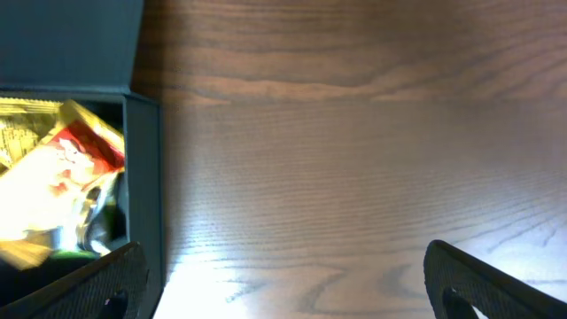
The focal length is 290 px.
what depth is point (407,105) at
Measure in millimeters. 296 mm
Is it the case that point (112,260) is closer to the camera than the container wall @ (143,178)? yes
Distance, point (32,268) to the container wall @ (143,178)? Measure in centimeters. 14.7 cm
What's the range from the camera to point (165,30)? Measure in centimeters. 25.0 cm
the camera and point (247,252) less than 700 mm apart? yes
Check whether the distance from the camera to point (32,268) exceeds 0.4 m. no
